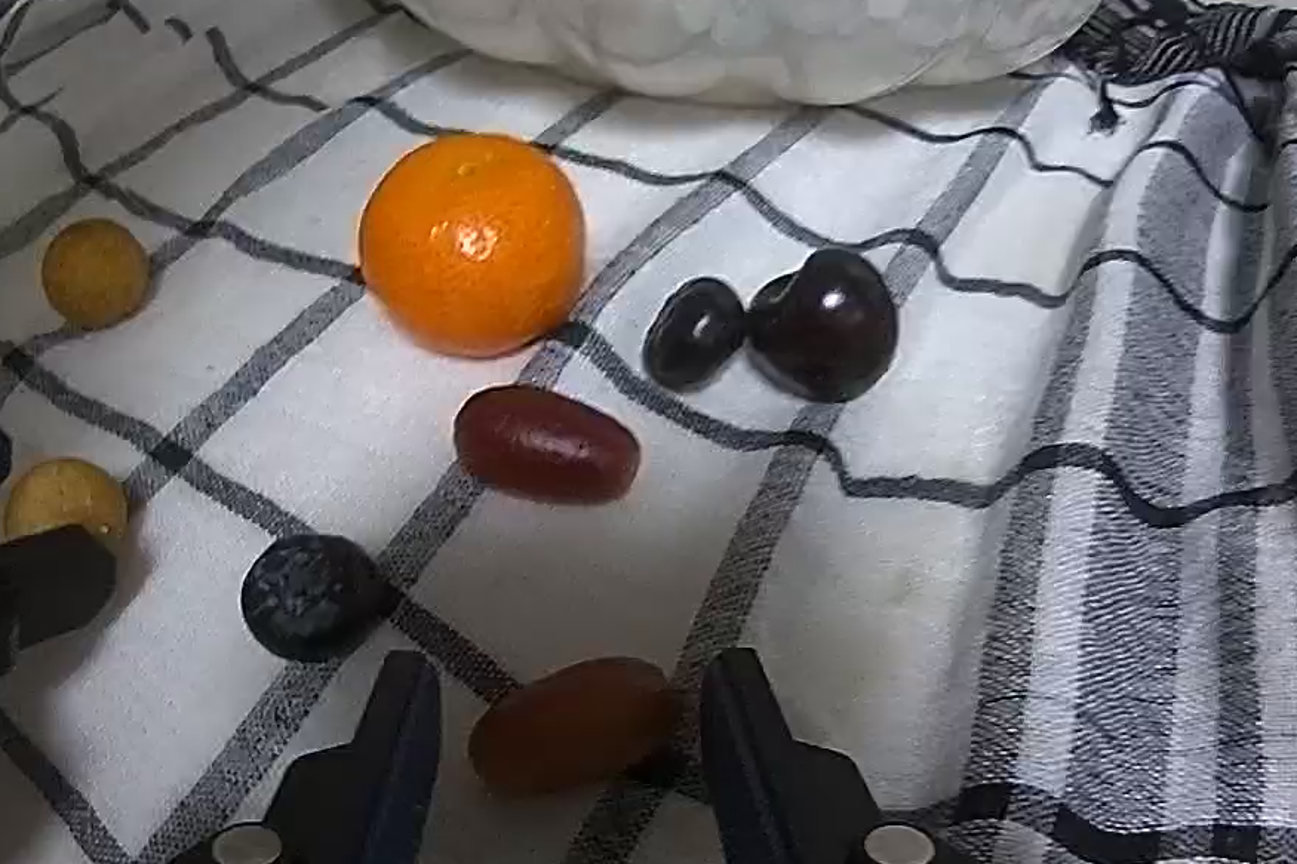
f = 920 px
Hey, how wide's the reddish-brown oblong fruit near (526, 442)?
18 mm

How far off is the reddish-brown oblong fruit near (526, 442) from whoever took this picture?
153 mm

